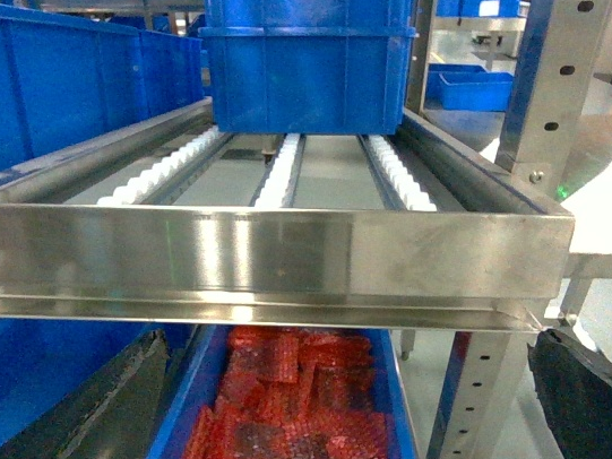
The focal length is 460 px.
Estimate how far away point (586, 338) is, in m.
1.252
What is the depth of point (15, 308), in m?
0.364
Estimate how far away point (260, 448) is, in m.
0.694
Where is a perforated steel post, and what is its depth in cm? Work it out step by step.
Pixel: (545, 74)
Edges: (519, 55), (592, 78)
Size in the image = √((592 − 519)² + (78 − 55)²) = 77 px
True size ≈ 6.4 cm
Distance = focal length × true size / size in the image = 460 × 6.4 / 77 = 38.2 cm
